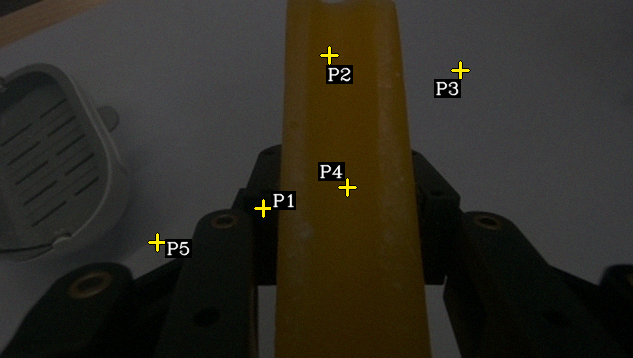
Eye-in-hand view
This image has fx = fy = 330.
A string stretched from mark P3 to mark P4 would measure 27 centimeters.
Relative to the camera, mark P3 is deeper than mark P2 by 21 centimeters.
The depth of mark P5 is 22 centimeters.
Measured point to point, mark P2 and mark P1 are 4 centimeters apart.
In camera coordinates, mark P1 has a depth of 8 centimeters.
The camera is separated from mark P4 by 8 centimeters.
